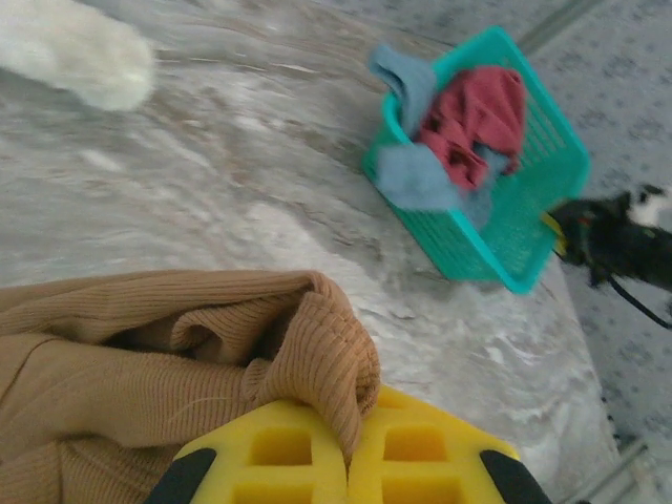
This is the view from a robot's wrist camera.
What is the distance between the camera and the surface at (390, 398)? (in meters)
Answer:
Looks like 0.081 meters.
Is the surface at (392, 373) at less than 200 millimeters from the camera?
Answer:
nope
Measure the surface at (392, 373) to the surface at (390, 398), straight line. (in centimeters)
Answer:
Around 38.4 centimeters, point to point.
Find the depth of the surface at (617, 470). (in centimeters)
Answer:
Its depth is about 61.9 centimeters.
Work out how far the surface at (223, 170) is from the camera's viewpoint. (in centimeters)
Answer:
The depth is 41.0 centimeters.
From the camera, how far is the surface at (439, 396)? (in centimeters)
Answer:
Somewhere near 47.4 centimeters.
